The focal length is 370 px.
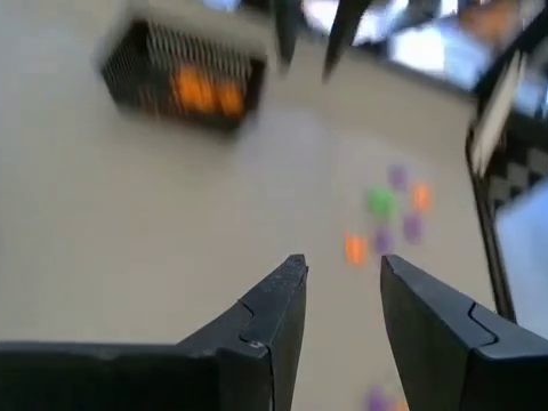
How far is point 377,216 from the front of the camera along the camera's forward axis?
1.335 feet

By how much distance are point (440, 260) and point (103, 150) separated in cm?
37.0

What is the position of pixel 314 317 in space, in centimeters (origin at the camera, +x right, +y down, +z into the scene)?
(3.7, 10.1, 33.0)

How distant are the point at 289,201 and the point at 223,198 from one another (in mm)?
69

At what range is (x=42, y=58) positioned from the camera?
40.0 cm

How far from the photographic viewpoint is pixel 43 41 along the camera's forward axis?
412 mm

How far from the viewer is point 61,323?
28.7 centimetres

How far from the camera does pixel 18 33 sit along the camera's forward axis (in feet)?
1.34

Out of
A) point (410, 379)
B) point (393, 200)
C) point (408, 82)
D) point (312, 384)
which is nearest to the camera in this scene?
point (410, 379)

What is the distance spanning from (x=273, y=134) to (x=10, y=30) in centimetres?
29.6

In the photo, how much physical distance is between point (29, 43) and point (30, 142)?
0.13 m

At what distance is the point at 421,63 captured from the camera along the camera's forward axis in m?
0.54

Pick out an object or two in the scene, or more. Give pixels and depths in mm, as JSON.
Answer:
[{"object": "orange basket", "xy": [186, 80], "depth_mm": 398}]

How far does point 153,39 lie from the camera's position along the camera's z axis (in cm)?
40.3

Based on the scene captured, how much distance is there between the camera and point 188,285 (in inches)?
12.66

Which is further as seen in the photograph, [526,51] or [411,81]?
[411,81]

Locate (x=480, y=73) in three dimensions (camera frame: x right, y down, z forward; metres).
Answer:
(0.303, -0.194, 0.523)

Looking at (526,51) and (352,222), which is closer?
(352,222)
